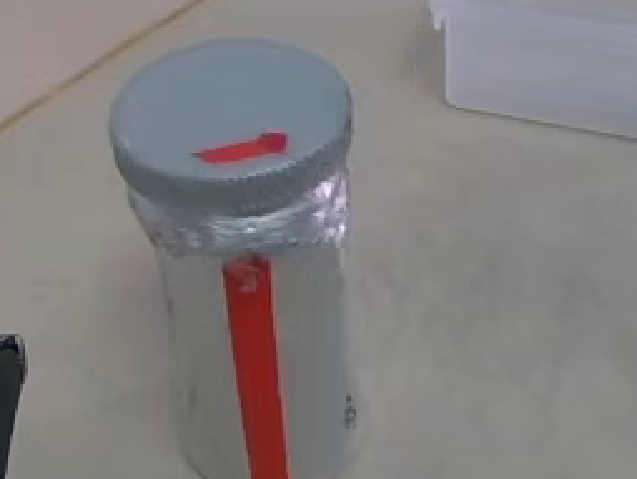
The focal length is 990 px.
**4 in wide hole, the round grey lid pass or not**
yes

